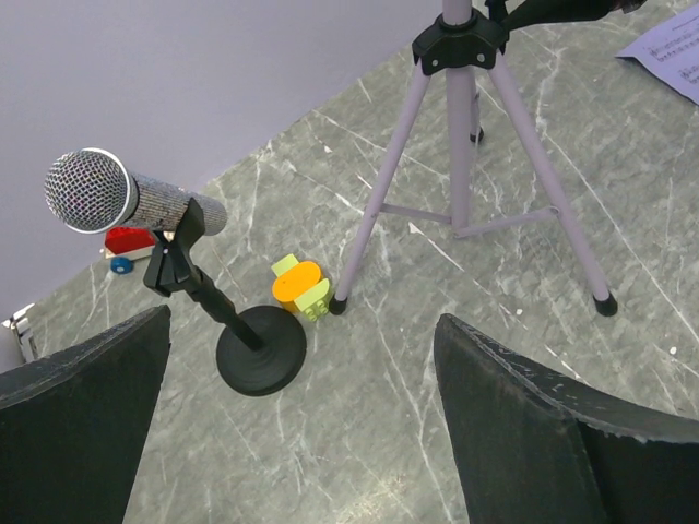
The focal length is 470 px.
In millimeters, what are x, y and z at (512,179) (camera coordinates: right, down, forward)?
(206, -104, 611)

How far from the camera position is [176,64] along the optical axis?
590 mm

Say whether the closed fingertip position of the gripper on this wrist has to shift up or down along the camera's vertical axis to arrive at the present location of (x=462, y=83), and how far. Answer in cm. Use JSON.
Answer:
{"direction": "up", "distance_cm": 15.8}

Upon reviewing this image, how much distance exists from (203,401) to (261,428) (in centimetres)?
8.2

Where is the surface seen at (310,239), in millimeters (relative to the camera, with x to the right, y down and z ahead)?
(-53, -30, 627)

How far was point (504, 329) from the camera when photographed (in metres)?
0.52

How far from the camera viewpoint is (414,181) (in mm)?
640

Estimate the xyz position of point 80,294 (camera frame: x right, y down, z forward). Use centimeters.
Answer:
(-39.3, 4.7, 66.1)

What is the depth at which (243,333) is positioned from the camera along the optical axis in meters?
0.50

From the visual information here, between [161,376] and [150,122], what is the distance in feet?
1.87

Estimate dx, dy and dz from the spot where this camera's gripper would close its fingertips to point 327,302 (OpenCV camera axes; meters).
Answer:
(-0.012, 0.030, 0.411)

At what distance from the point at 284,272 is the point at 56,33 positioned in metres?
0.37

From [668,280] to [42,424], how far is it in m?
0.58

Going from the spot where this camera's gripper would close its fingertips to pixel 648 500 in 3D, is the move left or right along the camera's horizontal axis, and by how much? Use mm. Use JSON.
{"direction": "right", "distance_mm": 52}

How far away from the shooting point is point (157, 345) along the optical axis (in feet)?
0.44

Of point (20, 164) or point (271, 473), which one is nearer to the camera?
point (271, 473)

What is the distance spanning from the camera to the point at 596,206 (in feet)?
1.86

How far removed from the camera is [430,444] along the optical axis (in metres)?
0.47

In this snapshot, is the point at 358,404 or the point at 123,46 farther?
the point at 123,46

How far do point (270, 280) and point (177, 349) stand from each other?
0.481ft

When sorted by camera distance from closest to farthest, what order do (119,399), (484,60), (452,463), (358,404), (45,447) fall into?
(45,447), (119,399), (484,60), (452,463), (358,404)

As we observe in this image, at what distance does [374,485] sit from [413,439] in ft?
0.19

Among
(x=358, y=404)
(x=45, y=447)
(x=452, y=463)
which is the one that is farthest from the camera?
(x=358, y=404)

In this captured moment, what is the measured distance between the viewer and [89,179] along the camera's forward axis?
10.53 inches

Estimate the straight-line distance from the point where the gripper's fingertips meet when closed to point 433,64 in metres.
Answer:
0.28

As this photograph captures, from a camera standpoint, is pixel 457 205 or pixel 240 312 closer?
pixel 457 205

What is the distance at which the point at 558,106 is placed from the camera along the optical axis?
65.6 centimetres
